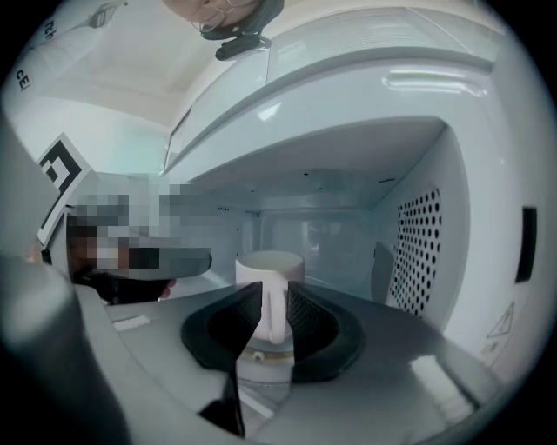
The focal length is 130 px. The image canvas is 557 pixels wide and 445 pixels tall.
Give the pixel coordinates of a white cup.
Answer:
(271, 263)

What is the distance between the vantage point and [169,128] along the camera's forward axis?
174.3 centimetres

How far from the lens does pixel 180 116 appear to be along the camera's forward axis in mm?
1448
